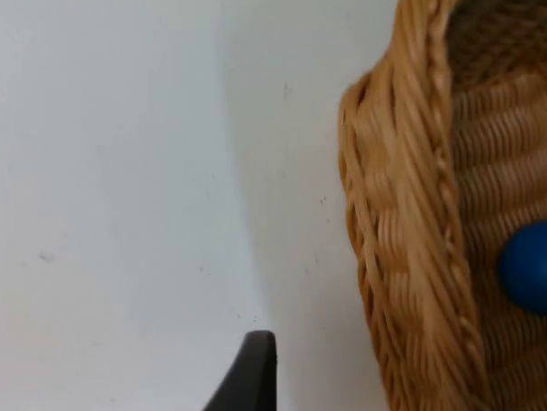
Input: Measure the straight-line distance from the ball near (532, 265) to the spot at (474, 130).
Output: 7 centimeters.
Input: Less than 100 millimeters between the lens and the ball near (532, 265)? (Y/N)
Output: N.
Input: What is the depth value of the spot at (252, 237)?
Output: 22 centimeters.
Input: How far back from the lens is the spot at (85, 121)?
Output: 19 centimeters.
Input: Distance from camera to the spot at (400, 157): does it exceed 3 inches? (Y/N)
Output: Y.
